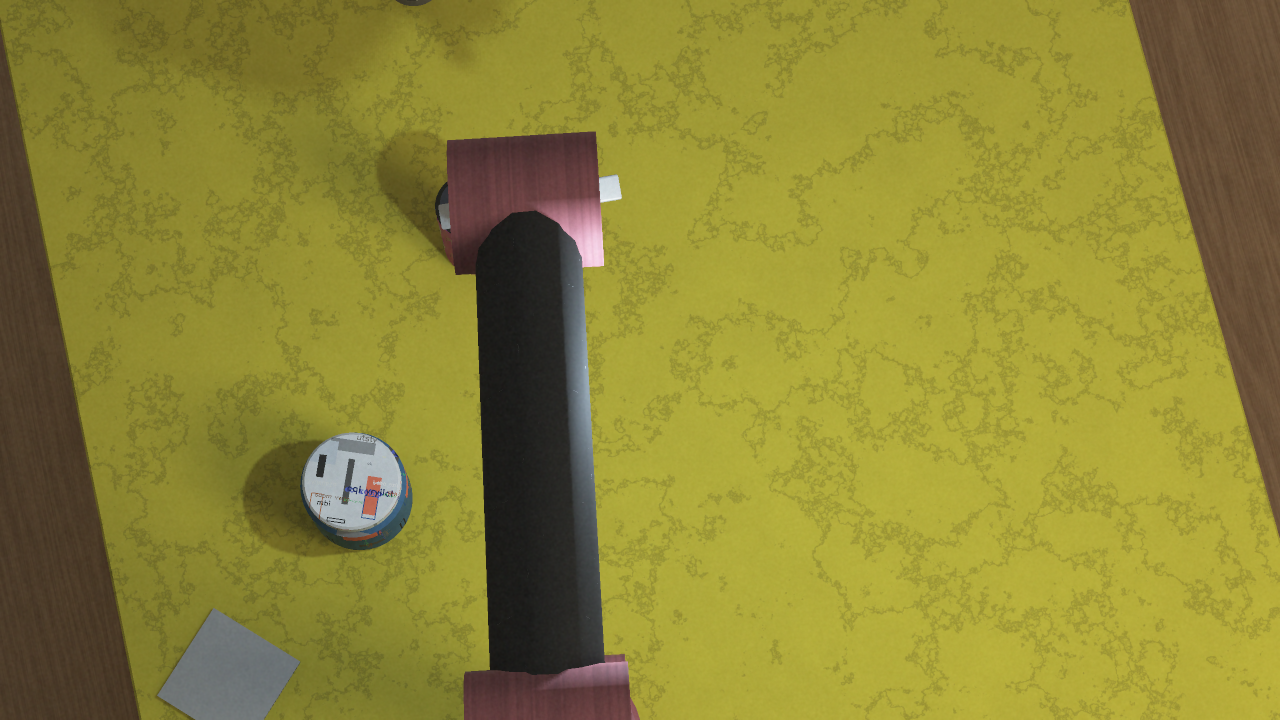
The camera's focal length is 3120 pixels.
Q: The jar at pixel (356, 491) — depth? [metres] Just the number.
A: 2.5
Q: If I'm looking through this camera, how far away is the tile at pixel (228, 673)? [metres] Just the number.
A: 2.6
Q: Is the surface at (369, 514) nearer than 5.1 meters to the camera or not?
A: yes
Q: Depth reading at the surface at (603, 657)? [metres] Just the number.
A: 1.9
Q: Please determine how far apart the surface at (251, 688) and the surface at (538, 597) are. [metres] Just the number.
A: 0.7
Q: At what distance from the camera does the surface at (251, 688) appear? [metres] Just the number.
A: 2.6
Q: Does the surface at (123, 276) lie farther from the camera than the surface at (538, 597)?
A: yes
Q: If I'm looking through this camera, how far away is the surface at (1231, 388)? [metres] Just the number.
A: 2.6
